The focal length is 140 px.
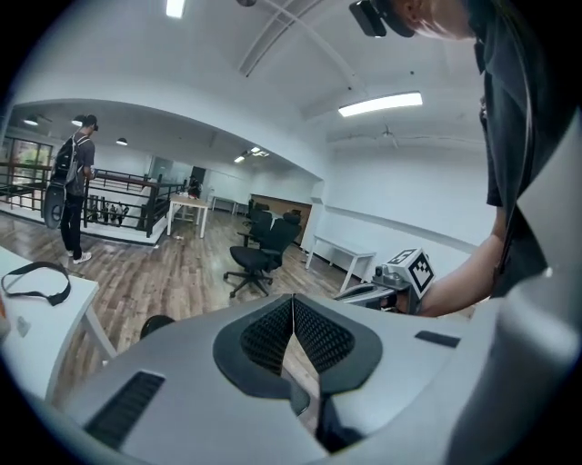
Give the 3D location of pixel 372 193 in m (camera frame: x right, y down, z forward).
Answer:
(1.742, -0.743, 2.657)

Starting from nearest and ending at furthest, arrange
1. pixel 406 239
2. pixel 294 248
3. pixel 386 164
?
pixel 406 239
pixel 386 164
pixel 294 248

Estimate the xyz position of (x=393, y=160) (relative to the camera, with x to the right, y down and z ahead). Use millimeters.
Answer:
(2131, -1427, 2307)

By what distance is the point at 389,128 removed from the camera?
1800 mm

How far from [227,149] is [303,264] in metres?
5.403

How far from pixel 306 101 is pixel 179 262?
12.146ft

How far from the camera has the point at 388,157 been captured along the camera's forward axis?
2.383m

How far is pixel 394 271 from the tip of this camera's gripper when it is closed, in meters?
0.217

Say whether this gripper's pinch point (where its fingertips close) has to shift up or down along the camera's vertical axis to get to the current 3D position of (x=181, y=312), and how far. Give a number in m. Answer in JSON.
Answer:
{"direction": "down", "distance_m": 0.703}

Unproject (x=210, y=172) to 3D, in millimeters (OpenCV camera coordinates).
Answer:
(-3332, -2329, 4962)

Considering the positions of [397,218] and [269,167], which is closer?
[397,218]

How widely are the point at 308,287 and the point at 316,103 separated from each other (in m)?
3.519

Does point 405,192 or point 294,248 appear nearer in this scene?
point 405,192

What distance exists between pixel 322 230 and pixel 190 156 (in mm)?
5780

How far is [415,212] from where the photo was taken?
198.5 centimetres

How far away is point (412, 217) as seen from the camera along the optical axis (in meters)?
2.018

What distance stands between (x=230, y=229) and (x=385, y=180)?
14.250 feet

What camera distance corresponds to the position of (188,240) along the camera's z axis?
2375 millimetres

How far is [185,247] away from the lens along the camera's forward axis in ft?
6.751

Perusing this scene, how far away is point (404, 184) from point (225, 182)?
5.985 m

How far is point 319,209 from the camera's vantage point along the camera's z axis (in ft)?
12.326

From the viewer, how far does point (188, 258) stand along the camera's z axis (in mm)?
1794

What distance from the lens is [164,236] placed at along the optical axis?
208.3 centimetres

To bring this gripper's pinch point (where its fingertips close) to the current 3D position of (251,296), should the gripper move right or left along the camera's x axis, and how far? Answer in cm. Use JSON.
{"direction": "left", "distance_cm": 48.4}

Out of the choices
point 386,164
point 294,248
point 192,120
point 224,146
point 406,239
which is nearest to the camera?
point 192,120

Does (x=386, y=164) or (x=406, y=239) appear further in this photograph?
(x=386, y=164)

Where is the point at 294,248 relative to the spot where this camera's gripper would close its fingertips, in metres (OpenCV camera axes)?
(0.077, 0.540, 3.900)
